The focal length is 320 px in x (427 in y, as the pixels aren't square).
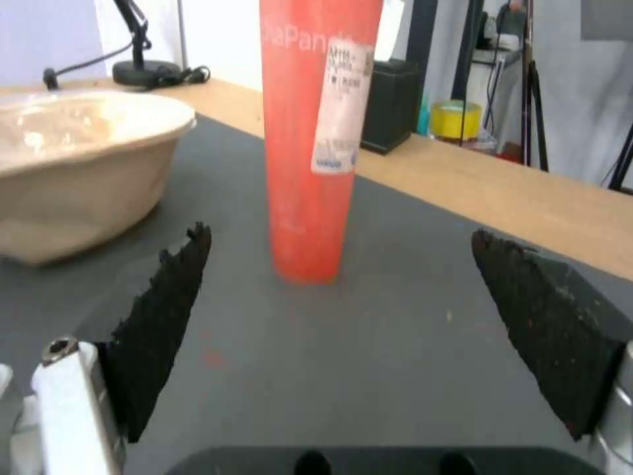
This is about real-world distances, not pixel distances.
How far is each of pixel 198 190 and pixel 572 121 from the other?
8.338 feet

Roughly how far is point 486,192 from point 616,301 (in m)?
0.156

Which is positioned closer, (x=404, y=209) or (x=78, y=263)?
(x=78, y=263)

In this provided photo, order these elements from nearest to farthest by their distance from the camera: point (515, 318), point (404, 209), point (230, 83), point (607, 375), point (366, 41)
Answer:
point (607, 375), point (515, 318), point (366, 41), point (404, 209), point (230, 83)

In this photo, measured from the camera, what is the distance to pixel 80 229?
0.228 m

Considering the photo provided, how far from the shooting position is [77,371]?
0.203ft

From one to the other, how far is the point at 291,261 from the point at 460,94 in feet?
3.742

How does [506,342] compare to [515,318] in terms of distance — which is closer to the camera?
[515,318]

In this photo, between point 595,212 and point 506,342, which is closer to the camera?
point 506,342

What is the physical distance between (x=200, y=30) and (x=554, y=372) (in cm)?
91.8

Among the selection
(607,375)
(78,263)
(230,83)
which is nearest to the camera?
(607,375)

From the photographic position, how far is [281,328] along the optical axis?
0.660ft

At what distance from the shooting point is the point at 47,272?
0.219 m

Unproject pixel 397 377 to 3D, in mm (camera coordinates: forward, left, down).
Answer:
(183, -46, 61)

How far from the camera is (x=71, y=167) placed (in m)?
0.198

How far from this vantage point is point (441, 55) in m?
0.951

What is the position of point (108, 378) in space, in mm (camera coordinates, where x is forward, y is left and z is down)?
(69, 45, 23)

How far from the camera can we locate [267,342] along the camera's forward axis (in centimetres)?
19.3

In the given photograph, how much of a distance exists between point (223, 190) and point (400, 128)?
11.64 inches

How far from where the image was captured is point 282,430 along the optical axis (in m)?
0.156

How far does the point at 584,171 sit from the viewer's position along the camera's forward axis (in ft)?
6.858

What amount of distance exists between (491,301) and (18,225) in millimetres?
323

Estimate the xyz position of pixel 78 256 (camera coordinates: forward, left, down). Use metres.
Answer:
(0.232, 0.175, 0.012)
